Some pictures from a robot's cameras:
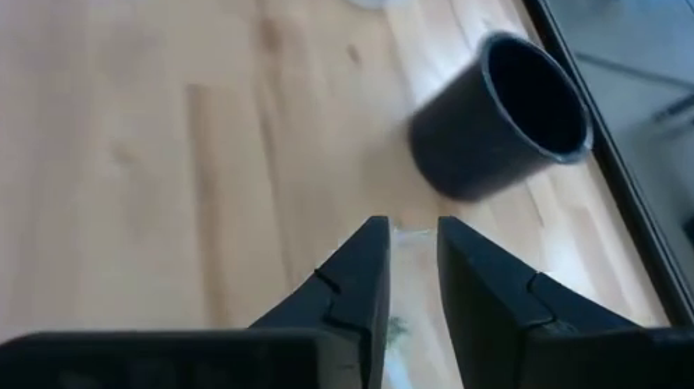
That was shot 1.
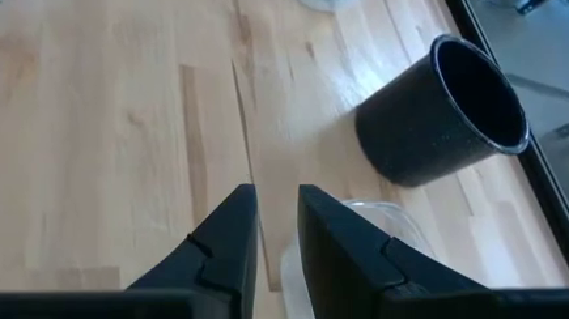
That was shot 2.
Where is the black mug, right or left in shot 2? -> Right
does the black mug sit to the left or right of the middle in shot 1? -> Right
